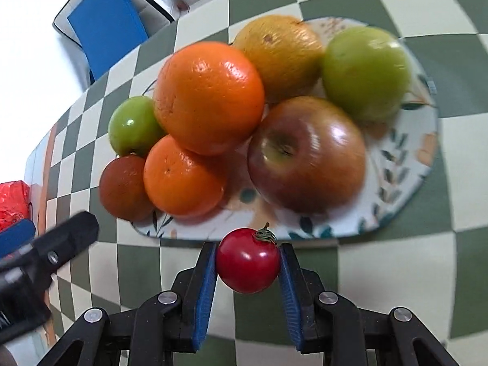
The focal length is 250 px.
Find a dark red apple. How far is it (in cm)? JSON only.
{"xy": [305, 150], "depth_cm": 12.3}
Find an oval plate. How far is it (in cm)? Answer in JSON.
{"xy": [400, 147], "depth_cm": 14.4}
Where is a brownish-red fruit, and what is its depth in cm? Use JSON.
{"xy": [123, 196], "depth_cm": 20.1}
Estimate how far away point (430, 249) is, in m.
0.136
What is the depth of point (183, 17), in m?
0.314
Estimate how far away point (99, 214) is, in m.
0.324
